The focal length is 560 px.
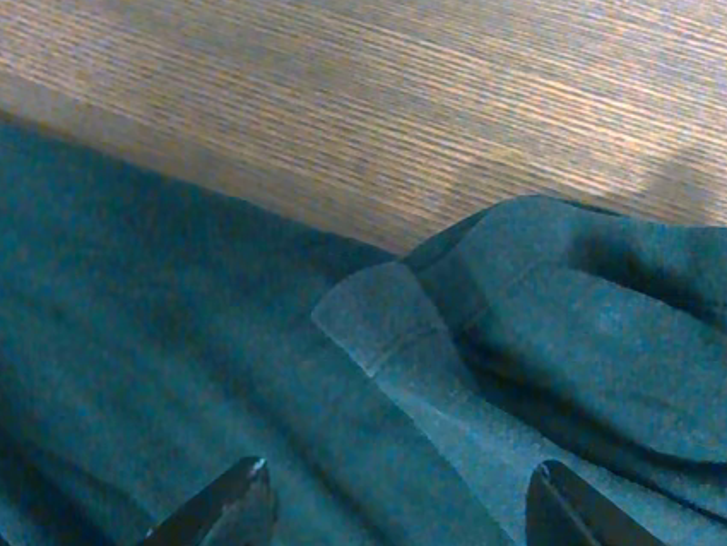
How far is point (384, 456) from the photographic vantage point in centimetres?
17.6

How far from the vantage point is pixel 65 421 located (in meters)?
0.198

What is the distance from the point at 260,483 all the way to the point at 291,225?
0.111 metres

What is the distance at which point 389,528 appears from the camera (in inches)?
6.78

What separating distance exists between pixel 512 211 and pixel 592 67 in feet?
0.185

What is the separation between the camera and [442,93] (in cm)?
18.9

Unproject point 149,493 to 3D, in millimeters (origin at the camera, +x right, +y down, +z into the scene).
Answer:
(-71, 74, 188)

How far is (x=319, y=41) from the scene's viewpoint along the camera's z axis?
0.199m

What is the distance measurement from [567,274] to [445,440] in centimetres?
6.4

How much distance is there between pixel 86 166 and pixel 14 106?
0.129 feet

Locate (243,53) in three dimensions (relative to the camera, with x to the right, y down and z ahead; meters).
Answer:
(-0.043, -0.078, 0.203)

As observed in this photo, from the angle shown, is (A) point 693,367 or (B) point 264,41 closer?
(A) point 693,367

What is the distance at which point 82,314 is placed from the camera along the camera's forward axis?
0.201m

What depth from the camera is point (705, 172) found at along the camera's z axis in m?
0.170

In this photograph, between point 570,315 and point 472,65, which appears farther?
point 472,65

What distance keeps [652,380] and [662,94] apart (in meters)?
0.093

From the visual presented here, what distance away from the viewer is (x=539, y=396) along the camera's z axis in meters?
0.170

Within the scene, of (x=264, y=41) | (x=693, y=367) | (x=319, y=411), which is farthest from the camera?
(x=264, y=41)

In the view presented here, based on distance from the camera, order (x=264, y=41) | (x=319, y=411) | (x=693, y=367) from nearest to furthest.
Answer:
1. (x=693, y=367)
2. (x=319, y=411)
3. (x=264, y=41)

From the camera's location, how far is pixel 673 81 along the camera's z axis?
176mm

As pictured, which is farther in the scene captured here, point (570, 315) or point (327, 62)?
point (327, 62)

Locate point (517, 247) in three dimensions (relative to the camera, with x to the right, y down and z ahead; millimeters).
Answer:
(49, -8, 175)

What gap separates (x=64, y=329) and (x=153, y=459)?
0.186ft
